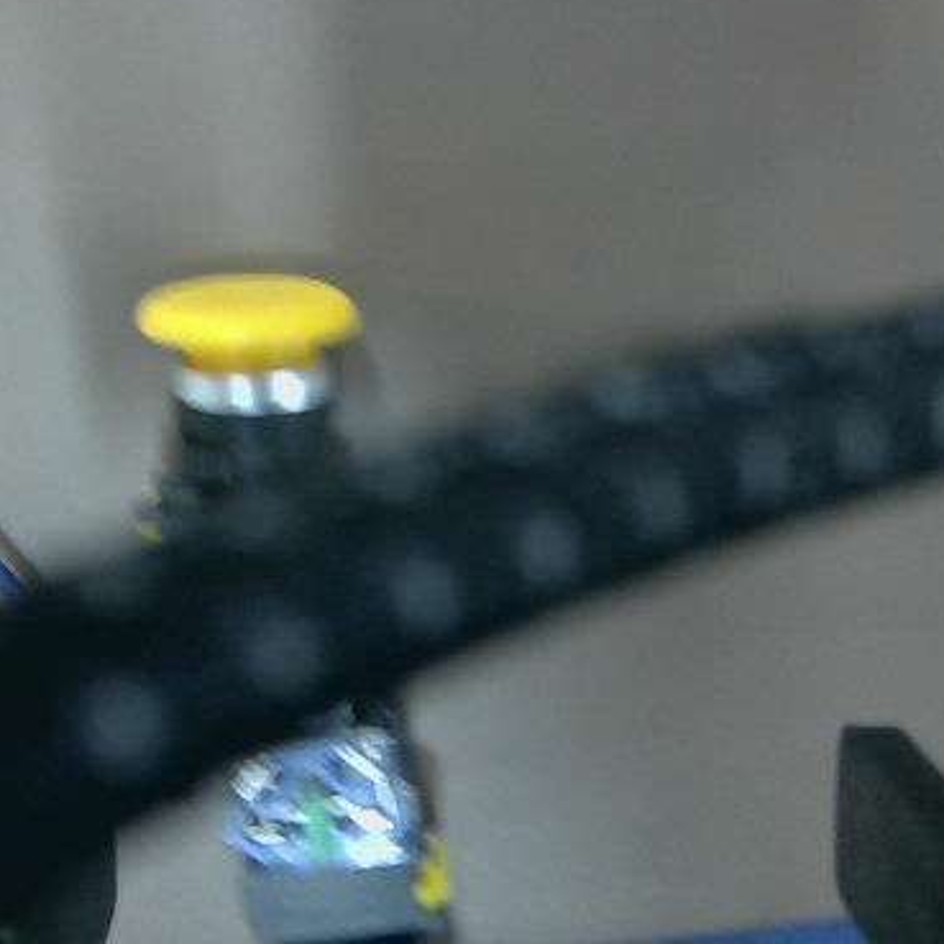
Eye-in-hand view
Query: Along whichever side is longest, how long is the yellow button located at (231,323)? Tell me briefly.
Result: Roughly 4.0 cm at its longest.
